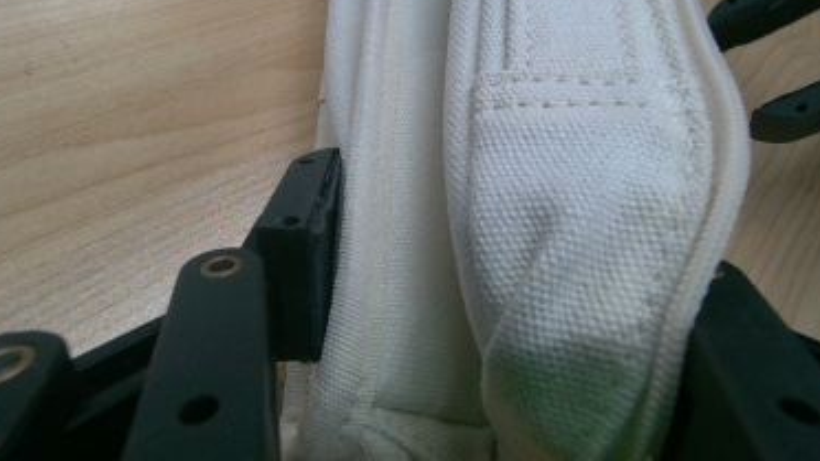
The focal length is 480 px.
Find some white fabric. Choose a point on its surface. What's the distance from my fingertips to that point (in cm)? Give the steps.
Where the fingertips would meet: pixel (446, 205), depth ≈ 11.2 cm
White fabric: pixel (596, 140), depth ≈ 7.4 cm
Ahead = object depth - fingertip depth = 7.4 - 11.2 = -3.8 cm
Right of the fingertips ≈ 2.0 cm
Down from the fingertips ≈ -1.1 cm
Distance = √(ahead² + right² + down²) = √((-3.8)² + 2.0² + (-1.1)²) = 4.4 cm
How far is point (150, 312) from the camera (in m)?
0.11
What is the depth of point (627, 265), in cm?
6.6
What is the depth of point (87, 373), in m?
0.06
